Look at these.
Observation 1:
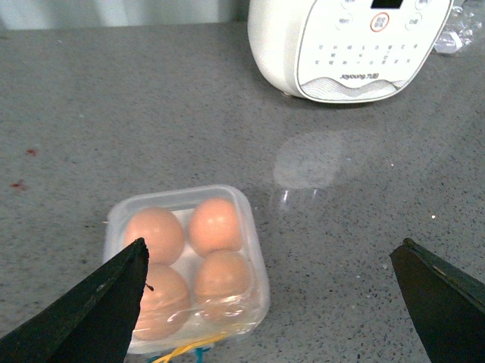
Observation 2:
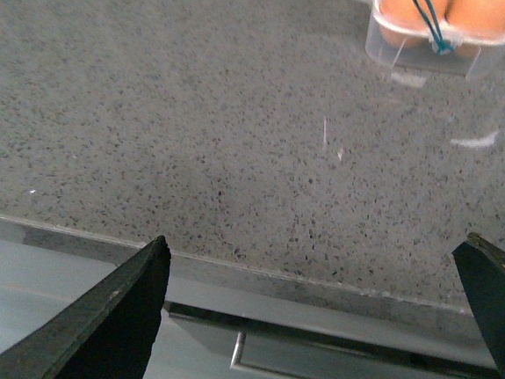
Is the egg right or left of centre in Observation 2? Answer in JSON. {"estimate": "right"}
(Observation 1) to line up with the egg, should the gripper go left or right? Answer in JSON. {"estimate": "left"}
